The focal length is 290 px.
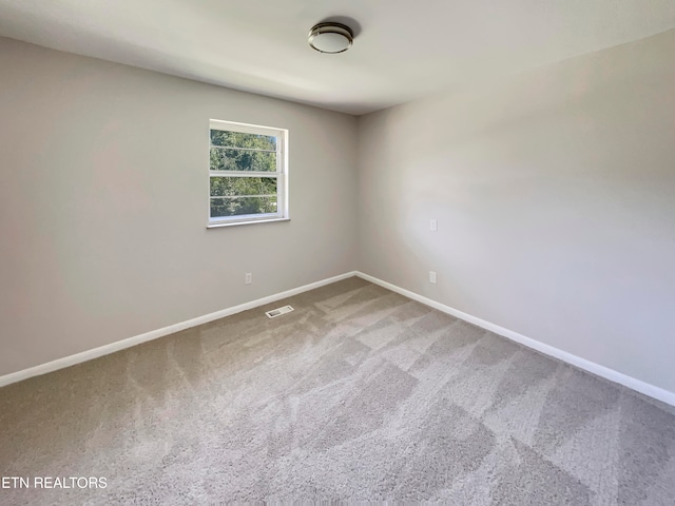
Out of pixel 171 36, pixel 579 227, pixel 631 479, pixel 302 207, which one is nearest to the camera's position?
pixel 631 479

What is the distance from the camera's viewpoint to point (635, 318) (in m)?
1.98

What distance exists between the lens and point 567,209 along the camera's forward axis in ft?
7.23

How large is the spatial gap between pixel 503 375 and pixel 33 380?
11.0 ft

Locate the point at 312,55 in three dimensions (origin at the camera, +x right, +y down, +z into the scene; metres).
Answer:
(-0.17, -1.39, 2.05)

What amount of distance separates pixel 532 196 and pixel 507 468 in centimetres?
195

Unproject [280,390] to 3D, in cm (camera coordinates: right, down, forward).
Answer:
(-39, 93, 198)

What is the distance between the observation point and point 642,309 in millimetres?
1949

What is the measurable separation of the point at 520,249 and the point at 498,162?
30.8 inches

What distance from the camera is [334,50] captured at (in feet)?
6.10

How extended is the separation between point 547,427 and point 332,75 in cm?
288

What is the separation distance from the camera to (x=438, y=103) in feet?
9.71

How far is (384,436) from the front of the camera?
1608 millimetres

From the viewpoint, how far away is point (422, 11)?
153 centimetres

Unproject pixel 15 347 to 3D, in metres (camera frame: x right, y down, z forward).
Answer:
(-2.23, 0.65, 2.02)

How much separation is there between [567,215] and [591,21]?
1.21m

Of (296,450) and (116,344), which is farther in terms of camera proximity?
(116,344)

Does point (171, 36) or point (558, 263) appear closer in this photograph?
point (171, 36)

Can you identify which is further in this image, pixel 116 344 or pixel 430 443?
pixel 116 344

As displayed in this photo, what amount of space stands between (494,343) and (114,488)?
2703mm

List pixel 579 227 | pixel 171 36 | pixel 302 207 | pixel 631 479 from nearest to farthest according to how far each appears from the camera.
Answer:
pixel 631 479 < pixel 171 36 < pixel 579 227 < pixel 302 207

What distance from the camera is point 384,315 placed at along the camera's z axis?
3.07m

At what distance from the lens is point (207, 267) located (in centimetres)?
287
